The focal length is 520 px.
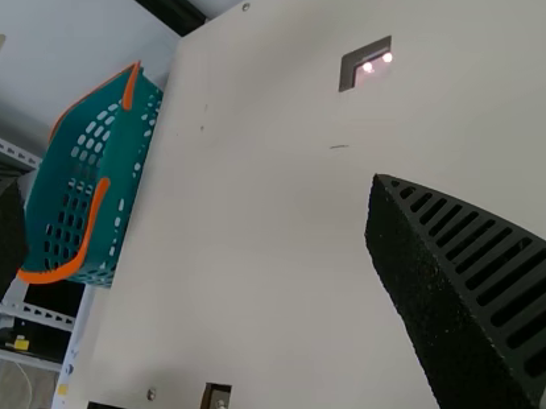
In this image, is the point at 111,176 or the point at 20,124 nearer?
the point at 111,176

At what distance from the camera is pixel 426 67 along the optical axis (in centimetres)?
50.6

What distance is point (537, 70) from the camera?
0.431 meters

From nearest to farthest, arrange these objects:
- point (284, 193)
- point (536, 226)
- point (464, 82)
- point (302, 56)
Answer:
point (536, 226) < point (464, 82) < point (284, 193) < point (302, 56)

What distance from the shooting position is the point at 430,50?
0.512m

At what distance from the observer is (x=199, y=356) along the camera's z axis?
1.823 ft

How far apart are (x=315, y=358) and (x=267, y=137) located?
0.276 m

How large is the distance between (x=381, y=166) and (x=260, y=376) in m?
0.228

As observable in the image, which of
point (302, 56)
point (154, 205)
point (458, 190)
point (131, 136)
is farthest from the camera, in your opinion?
point (131, 136)

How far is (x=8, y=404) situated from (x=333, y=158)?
2374mm

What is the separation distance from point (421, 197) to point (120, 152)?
2.369 ft

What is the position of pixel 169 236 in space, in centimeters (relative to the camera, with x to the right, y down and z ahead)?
(-13.9, 4.3, 68.4)

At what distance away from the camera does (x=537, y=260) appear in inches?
3.35

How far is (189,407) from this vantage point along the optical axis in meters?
0.536

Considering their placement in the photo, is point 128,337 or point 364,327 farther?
point 128,337

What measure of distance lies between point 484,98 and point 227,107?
0.357 meters

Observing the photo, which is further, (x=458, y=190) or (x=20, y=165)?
(x=20, y=165)

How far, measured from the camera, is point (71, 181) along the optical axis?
0.977m

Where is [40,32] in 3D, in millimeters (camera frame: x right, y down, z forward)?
(-471, -349, 1004)

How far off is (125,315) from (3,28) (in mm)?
702

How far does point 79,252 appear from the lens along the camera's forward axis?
71.4cm

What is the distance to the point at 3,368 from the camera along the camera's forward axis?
2462mm

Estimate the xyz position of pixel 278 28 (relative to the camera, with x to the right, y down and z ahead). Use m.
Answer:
(0.007, -0.239, 0.703)
